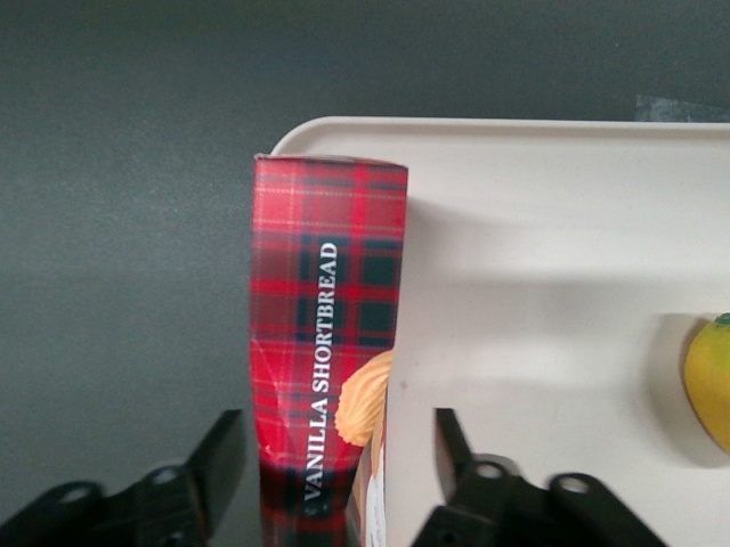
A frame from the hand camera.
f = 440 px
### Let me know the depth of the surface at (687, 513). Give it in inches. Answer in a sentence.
The depth of the surface at (687, 513) is 9.1 inches.

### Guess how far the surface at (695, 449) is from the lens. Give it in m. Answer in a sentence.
From where the picture was taken, the surface at (695, 449) is about 0.228 metres away.

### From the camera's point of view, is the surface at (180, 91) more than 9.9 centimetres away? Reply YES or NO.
YES

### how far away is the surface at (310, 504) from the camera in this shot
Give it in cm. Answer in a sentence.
Measured from the camera, the surface at (310, 504) is 11.5 centimetres away.

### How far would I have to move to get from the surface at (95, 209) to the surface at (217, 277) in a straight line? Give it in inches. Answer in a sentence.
The direct distance between the surface at (95, 209) and the surface at (217, 277) works out to 2.7 inches.

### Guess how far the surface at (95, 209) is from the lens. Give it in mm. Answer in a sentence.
The surface at (95, 209) lies at roughly 218 millimetres from the camera.

